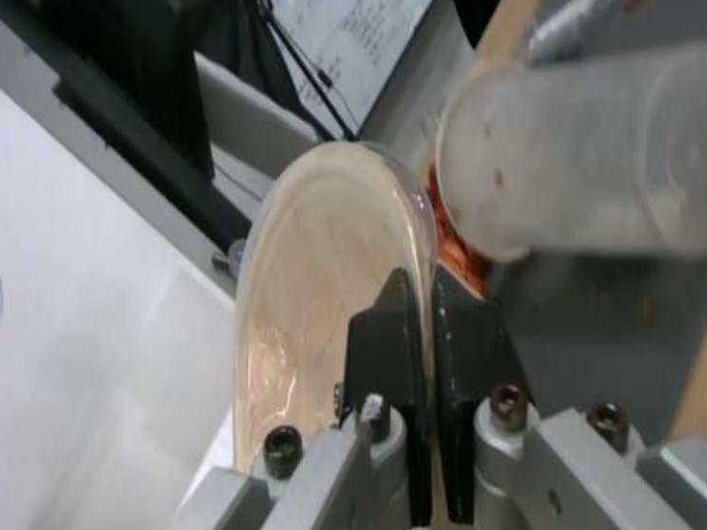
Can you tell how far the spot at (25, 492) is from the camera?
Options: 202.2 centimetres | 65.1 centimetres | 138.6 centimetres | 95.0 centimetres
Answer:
65.1 centimetres
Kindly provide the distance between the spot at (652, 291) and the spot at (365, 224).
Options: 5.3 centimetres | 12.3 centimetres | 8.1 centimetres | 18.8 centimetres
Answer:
12.3 centimetres
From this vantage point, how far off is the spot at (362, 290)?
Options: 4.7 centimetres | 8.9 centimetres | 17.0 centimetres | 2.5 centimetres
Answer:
17.0 centimetres
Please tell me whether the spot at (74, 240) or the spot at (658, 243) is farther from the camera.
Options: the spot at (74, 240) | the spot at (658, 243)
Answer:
the spot at (74, 240)
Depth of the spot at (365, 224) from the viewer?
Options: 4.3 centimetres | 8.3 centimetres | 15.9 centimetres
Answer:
15.9 centimetres
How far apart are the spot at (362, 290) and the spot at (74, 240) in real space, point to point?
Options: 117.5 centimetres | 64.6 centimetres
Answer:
64.6 centimetres
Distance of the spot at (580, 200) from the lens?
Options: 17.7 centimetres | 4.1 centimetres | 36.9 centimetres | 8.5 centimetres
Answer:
17.7 centimetres
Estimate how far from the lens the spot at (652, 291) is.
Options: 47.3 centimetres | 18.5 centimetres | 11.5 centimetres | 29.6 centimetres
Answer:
18.5 centimetres
